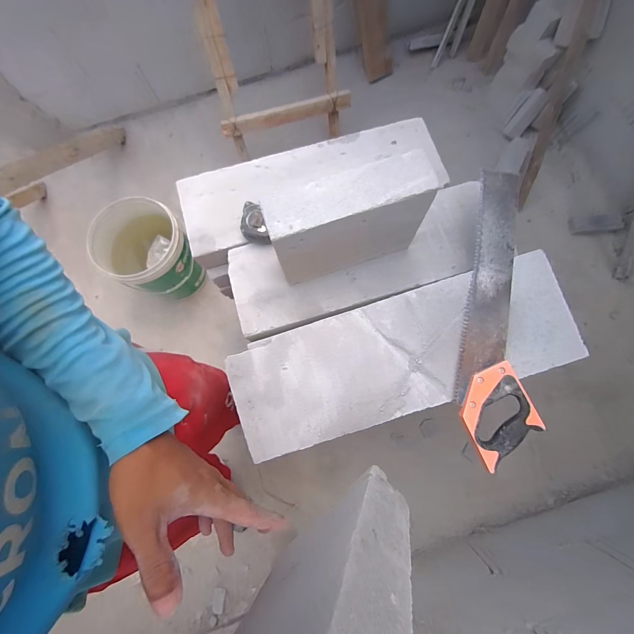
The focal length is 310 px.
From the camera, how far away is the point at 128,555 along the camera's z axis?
20.79 inches

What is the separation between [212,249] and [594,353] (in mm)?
1455

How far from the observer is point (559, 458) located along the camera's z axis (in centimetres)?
115.3

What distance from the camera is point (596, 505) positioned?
99.6 cm

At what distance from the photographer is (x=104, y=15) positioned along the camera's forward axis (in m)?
1.142

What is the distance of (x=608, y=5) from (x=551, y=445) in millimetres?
1545

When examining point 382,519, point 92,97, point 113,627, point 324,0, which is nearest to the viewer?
point 382,519

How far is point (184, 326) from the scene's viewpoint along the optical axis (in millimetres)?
1337

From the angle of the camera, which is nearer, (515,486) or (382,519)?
(382,519)

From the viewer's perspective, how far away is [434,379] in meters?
0.521

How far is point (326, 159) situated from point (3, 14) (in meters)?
1.334

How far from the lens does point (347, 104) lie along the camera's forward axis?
126.4 centimetres

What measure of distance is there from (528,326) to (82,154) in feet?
4.755

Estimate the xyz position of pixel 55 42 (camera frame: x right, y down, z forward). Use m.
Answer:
(-0.991, -1.040, 1.168)

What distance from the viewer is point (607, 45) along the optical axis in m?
1.108

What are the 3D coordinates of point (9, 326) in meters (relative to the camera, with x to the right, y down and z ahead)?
(-0.261, 0.008, 0.261)

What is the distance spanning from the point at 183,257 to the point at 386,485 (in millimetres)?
1028

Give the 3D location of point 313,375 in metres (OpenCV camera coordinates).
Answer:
(-0.007, 0.101, 0.532)

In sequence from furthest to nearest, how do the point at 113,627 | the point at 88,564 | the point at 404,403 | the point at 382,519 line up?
the point at 113,627 > the point at 404,403 > the point at 382,519 > the point at 88,564

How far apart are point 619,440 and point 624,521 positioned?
28.2 centimetres

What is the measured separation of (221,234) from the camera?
680 mm

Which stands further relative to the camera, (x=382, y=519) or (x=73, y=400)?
(x=382, y=519)

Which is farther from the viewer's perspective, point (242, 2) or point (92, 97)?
point (92, 97)
